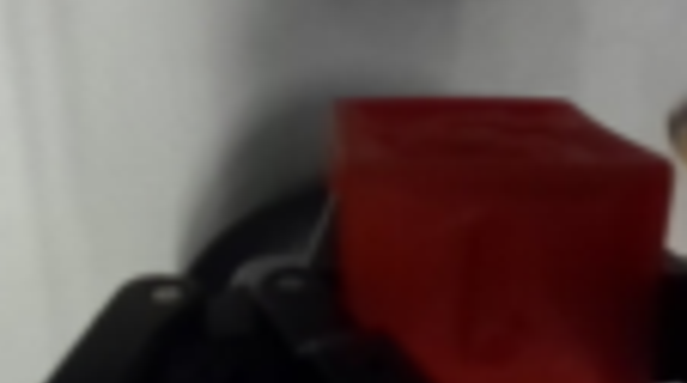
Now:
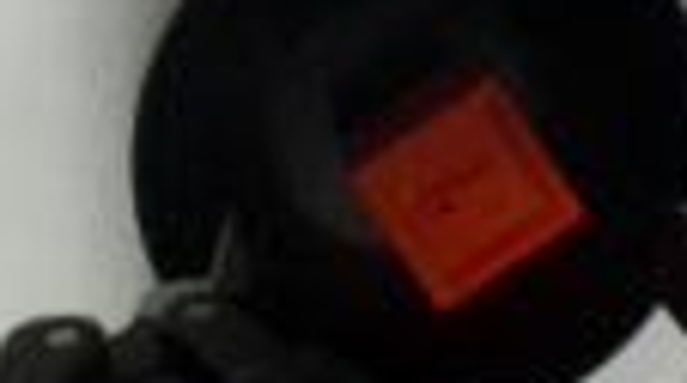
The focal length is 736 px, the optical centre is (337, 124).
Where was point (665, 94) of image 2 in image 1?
hidden
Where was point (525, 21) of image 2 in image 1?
hidden
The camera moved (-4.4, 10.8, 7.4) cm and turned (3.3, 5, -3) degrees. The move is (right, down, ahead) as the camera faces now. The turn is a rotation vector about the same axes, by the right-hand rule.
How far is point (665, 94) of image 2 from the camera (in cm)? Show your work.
In image 1: hidden, so can't triangulate
Depth ≈ 23.0 cm
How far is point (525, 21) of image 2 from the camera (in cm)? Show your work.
In image 1: hidden, so can't triangulate
Depth ≈ 26.1 cm
